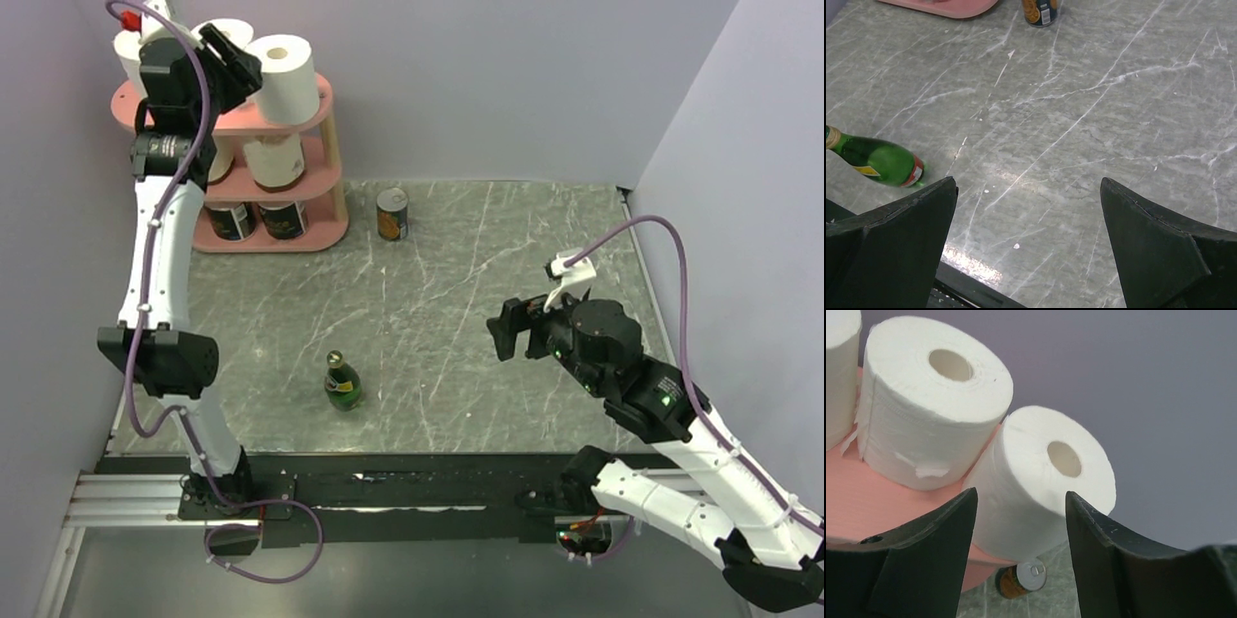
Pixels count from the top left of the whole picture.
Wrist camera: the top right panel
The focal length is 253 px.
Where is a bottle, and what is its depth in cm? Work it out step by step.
Position in the image: (880, 165)
Endpoints: (867, 177), (878, 139)
Span in pixels = √((878 − 867)² + (177 − 139)²) = 40 px
Actual span ≈ 5.8 cm
Distance = focal length × actual span / span in pixels = 253 × 5.8 / 40 = 36.7 cm
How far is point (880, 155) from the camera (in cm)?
36.6
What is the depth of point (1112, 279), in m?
0.374
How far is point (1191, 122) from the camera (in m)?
0.441
